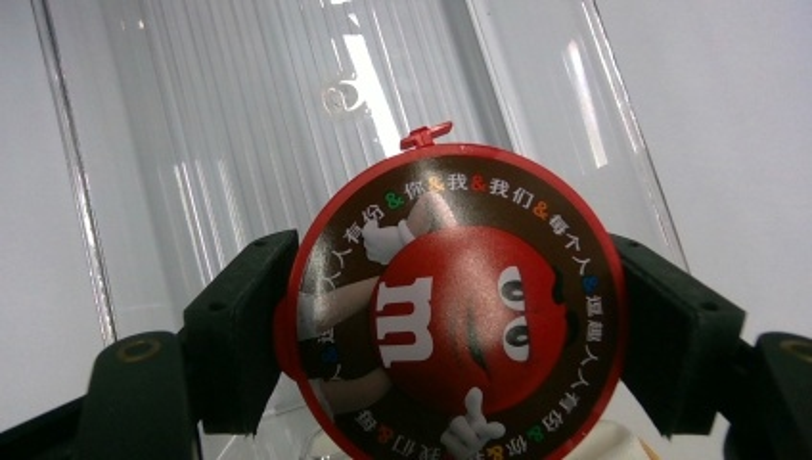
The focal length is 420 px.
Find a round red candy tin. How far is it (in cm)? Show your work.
Pixel: (452, 311)
Edges: (288, 294), (623, 294)
Apparent span = 623 − 288 = 335 px
Actual span ≈ 5.5 cm
Depth = focal length × actual span / apparent span = 420 × 5.5 / 335 = 6.9 cm
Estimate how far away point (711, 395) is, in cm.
6.3
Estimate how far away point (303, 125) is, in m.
0.189
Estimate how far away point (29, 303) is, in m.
0.170
